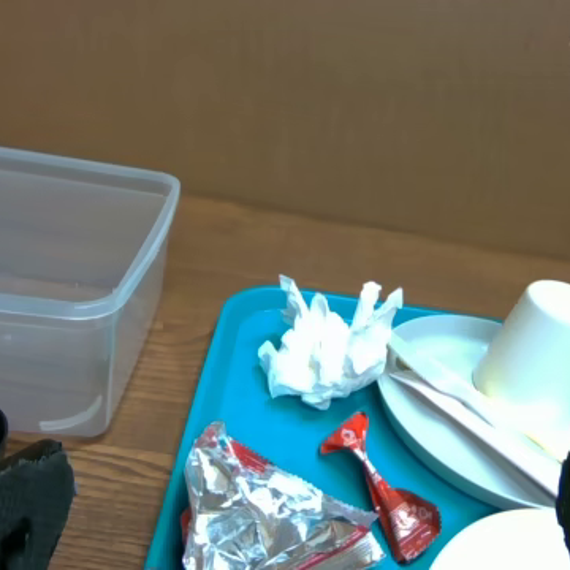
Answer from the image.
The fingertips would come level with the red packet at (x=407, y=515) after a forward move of 4.6 in.
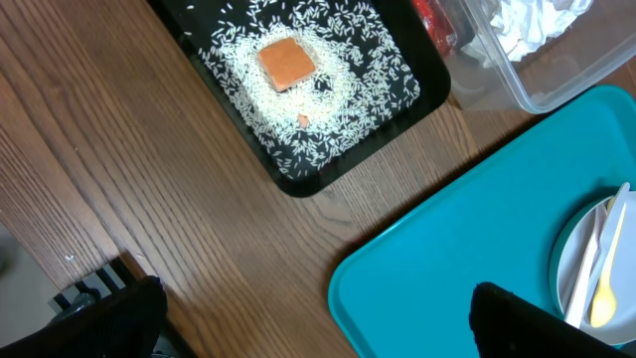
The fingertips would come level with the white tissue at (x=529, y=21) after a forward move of 10.2 in.
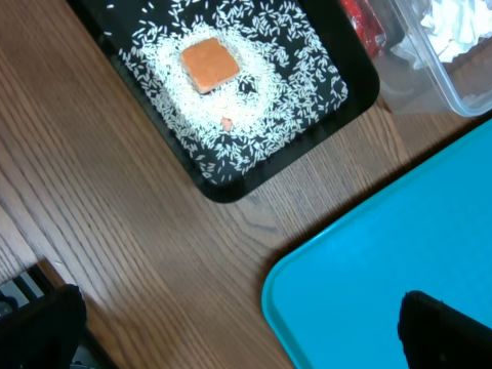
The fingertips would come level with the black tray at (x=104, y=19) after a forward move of 9.7 in.
